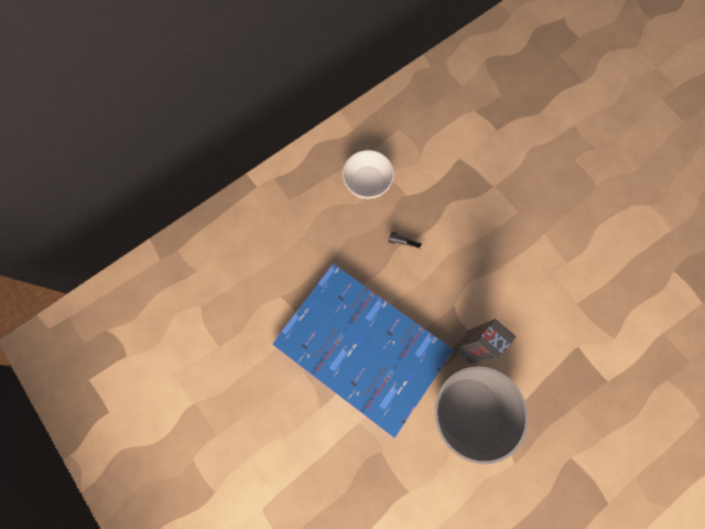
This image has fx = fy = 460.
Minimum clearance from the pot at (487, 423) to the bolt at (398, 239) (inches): 7.6
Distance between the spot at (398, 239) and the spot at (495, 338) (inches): 9.0
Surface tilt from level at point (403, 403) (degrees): 0
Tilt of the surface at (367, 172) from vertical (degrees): 90
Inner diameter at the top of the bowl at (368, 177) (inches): 3.0
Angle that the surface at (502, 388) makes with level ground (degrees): 78
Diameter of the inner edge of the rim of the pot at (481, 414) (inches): 4.5
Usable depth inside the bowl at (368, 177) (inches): 0.9
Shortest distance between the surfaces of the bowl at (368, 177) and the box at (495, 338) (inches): 9.6
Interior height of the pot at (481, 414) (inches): 2.5
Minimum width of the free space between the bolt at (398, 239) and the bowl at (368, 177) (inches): 2.3
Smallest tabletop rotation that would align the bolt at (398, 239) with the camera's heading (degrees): 69
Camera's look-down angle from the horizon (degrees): 76
